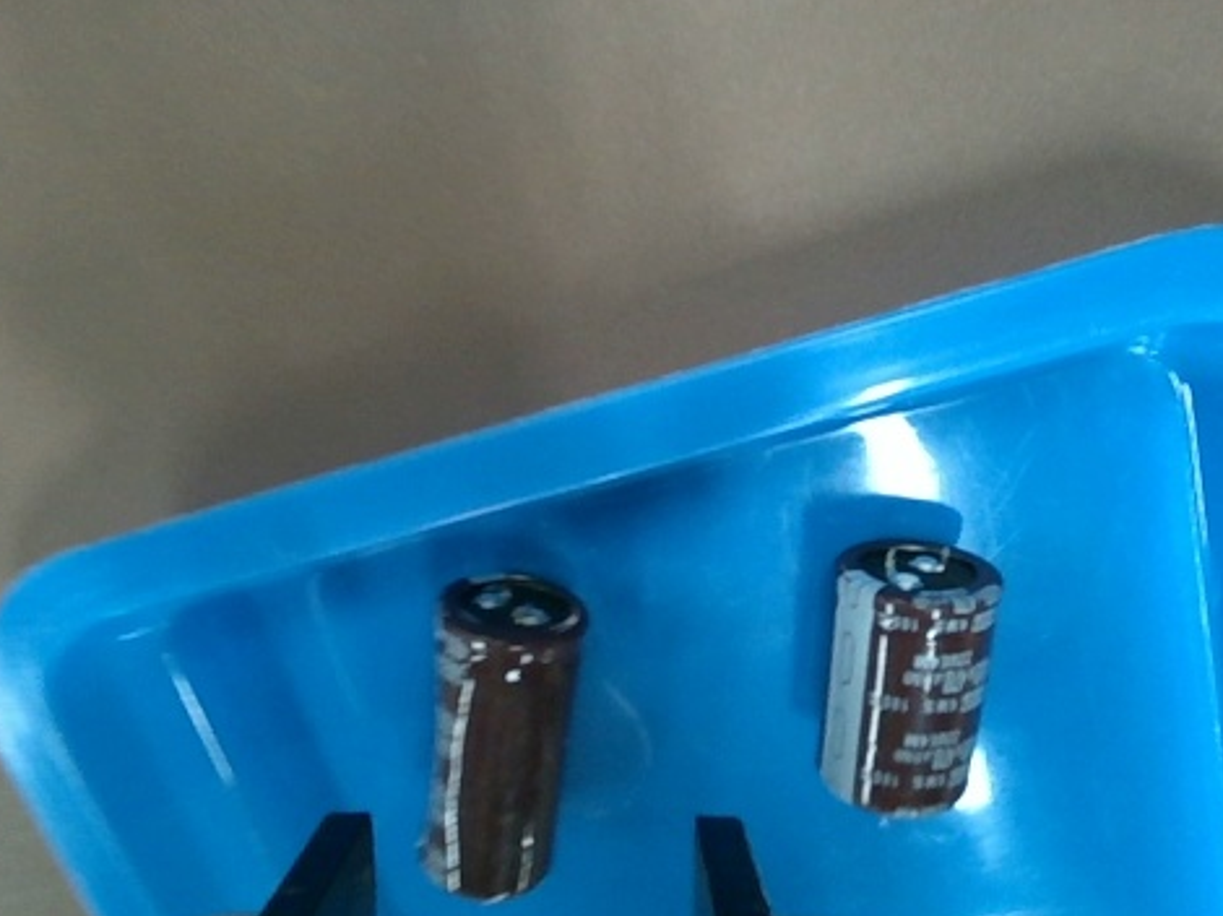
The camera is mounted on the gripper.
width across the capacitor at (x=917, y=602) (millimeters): 27
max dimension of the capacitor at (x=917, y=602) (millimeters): 52
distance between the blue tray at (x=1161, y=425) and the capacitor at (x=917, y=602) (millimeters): 62
